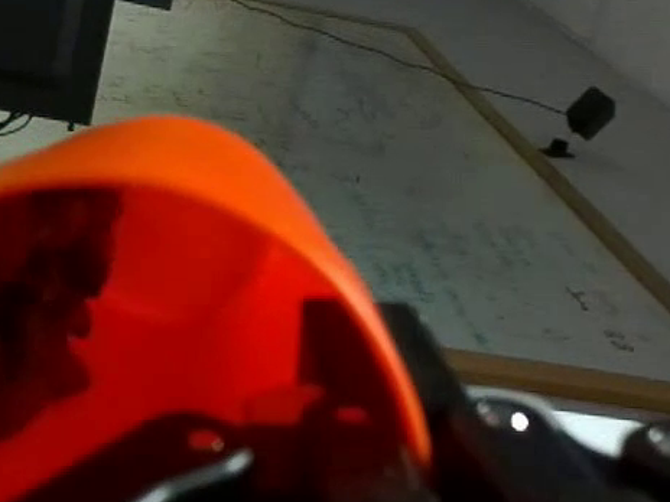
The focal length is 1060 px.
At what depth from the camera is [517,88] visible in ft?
8.722

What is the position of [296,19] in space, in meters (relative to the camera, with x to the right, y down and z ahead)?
(-0.100, -0.574, 2.657)

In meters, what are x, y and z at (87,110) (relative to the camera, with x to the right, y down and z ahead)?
(-0.315, -0.181, 1.323)

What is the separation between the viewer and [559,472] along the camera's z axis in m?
0.118

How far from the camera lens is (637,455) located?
12.7cm

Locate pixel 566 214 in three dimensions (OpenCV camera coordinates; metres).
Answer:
(0.432, -0.070, 2.143)

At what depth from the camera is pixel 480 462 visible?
122 mm

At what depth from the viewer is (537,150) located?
2391 mm

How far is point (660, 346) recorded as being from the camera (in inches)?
71.78

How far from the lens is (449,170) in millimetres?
2169

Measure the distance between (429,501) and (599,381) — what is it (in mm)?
1627

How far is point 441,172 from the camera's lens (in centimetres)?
214.6

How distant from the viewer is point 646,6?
112.76 inches
